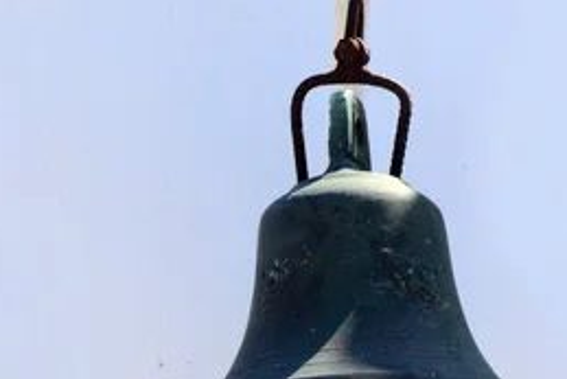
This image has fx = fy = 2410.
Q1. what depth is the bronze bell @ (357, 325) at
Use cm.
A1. Roughly 170.3 cm

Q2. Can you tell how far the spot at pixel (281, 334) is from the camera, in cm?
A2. Roughly 172.5 cm

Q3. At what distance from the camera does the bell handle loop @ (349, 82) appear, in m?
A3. Roughly 1.784 m

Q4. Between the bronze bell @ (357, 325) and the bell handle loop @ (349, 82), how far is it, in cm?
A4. Roughly 20.4 cm

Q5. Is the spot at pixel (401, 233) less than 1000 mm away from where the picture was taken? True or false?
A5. False

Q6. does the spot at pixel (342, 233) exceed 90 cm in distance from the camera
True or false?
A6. True

